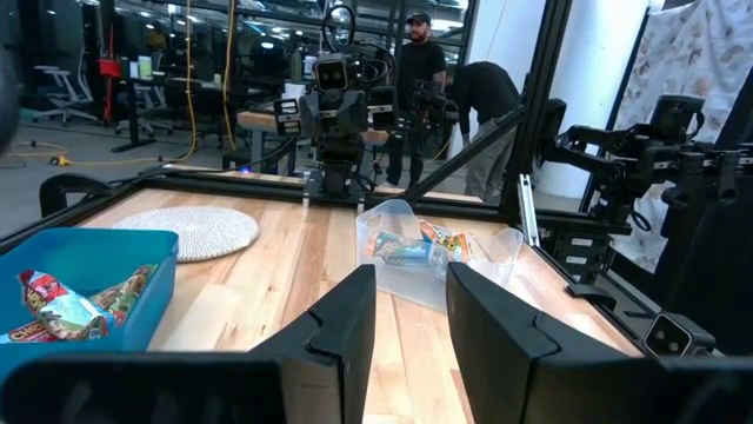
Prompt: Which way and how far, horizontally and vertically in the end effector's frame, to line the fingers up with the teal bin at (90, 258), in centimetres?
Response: left by 31 centimetres, down by 12 centimetres

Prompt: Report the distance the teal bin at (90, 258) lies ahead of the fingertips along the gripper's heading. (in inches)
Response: ~10 inches

